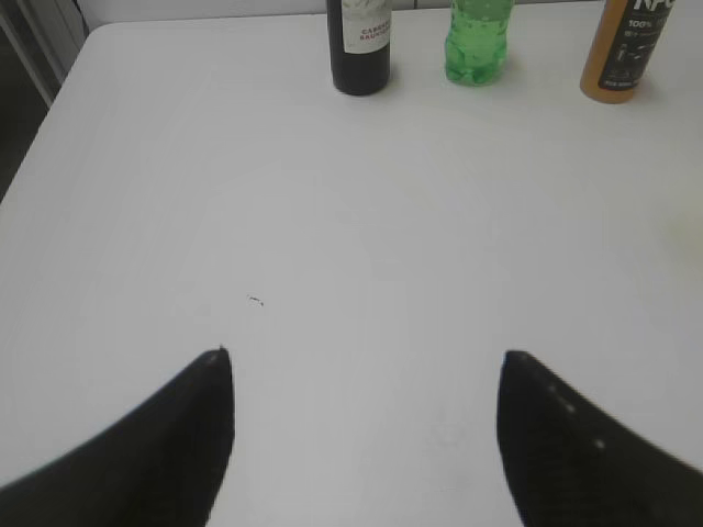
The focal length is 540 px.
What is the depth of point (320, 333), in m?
0.358
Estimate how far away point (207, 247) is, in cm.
40.9
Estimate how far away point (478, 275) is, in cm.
38.2
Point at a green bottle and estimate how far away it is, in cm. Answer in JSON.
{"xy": [477, 44], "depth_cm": 50.0}
